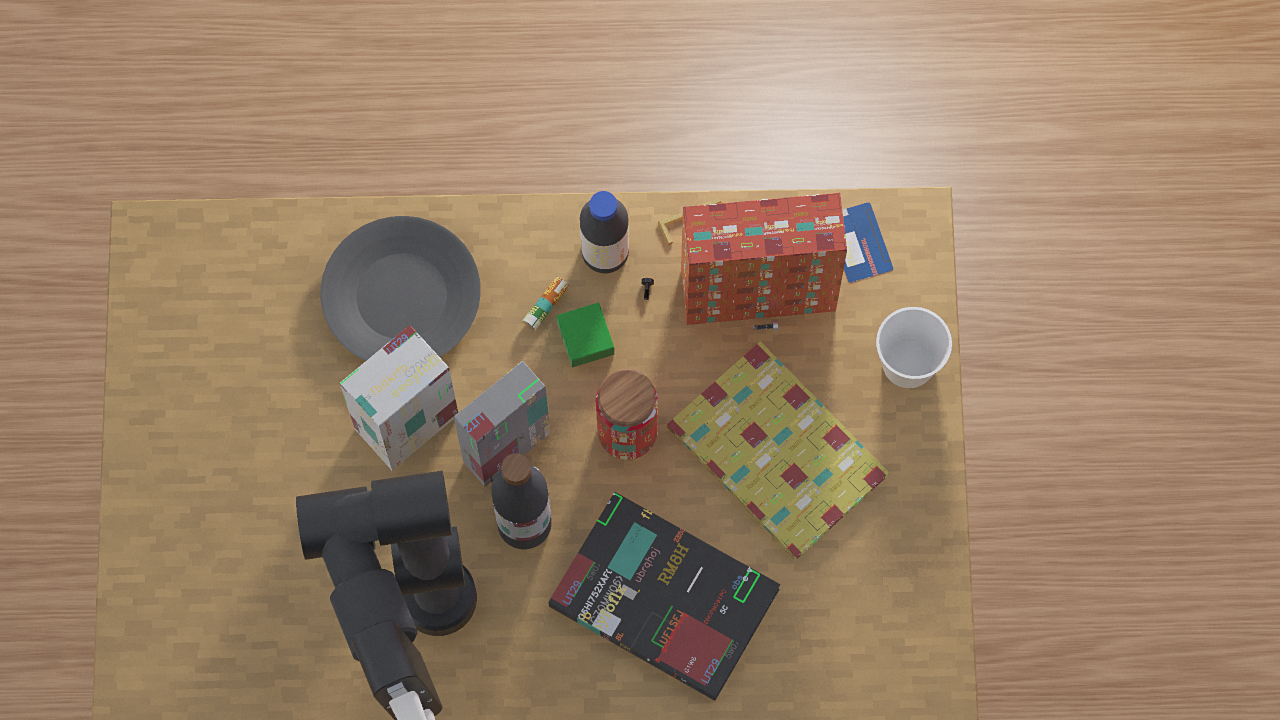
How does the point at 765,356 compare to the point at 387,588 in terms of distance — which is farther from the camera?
the point at 765,356

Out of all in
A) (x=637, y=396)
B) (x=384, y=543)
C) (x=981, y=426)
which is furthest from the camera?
(x=981, y=426)

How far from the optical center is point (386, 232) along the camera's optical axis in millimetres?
3460

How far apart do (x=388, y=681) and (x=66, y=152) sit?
1.71 metres

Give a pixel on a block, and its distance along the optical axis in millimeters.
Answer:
(585, 334), 3410 millimeters

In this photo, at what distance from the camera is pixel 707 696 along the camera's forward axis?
10.870 ft

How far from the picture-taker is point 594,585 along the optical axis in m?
3.33

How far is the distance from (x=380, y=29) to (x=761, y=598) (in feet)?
4.64

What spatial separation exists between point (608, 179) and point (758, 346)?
97.7 centimetres

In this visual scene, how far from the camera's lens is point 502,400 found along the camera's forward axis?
322.6cm

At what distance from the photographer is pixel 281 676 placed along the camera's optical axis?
332.2cm

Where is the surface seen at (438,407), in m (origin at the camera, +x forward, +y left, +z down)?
(3.329, 0.219, 0.052)

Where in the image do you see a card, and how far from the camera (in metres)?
(864, 244), 3.469 metres

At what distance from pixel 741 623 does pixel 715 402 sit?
0.26m

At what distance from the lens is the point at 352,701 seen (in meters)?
3.31

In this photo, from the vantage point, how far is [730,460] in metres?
3.38

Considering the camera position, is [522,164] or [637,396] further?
[522,164]

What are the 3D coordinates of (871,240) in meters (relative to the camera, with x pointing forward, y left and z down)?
(3.471, -0.263, -0.136)

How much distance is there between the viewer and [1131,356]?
168.05 inches
